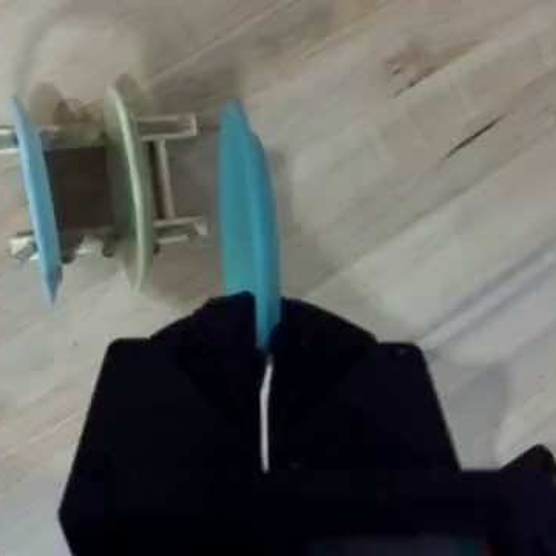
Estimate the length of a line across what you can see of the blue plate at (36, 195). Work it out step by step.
Physical span ~ 9.7 cm
Edge pixels: (22, 104), (57, 294)
Apparent span = sqrt((57 - 22)**2 + (294 - 104)**2) = 193 px
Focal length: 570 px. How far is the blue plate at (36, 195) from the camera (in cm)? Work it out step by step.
Distance from the camera = focal length * physical span / apparent span = 570 * 9.7 / 193 = 28.6 cm
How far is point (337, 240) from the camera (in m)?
0.424
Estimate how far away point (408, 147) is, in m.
0.421
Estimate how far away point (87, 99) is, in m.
0.365
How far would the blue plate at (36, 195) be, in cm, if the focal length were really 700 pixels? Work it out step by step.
Distance from the camera = focal length * physical span / apparent span = 700 * 9.7 / 193 = 35.2 cm
